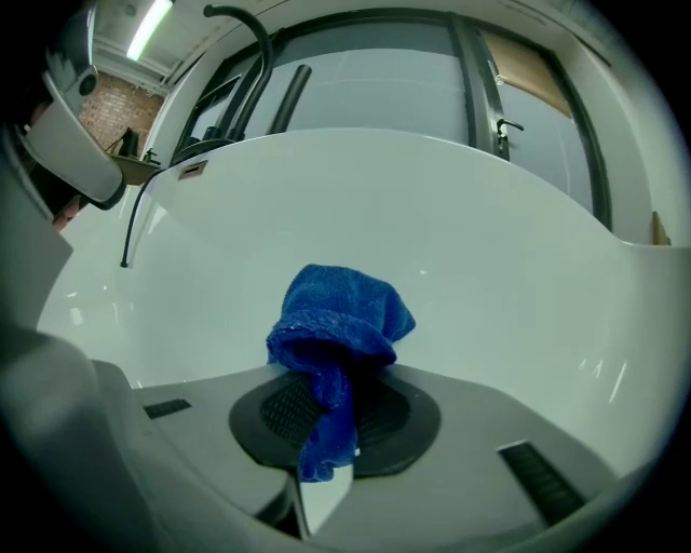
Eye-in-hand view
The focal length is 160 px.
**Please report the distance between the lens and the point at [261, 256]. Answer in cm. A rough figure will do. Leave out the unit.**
14

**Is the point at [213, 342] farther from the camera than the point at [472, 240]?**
Yes

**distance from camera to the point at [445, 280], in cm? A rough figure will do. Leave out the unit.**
10

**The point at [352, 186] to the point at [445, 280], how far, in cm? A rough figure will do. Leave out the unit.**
10

